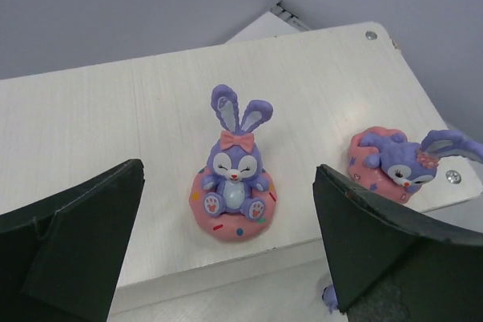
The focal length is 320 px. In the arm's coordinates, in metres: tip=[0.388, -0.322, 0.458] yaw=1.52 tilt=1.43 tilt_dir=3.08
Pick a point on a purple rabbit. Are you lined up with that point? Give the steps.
Purple rabbit: pixel (235, 162)
Going straight down, the gripper lands at: (227, 213)
Error right in the picture ~ 0.005 m
Error up in the picture ~ 0.026 m
Picture right, in the arm's axes = (cos(yaw), sin(yaw)) = (cos(1.52), sin(1.52)) = (0.051, 0.999)
Picture up, in the arm's axes = (-sin(yaw), cos(yaw)) = (-0.999, 0.051)
Move = error right * picture right + error up * picture up = 0.005 * (0.051, 0.999) + 0.026 * (-0.999, 0.051) = (-0.026, 0.006) m
New position = tip + move = (0.388, -0.322) + (-0.026, 0.006) = (0.362, -0.316) m
Distance to move = sqrt((-0.026)**2 + 0.006**2) = 0.027 m
Lined up (within 0.02 m)? 0.027 >= 0.02, so no
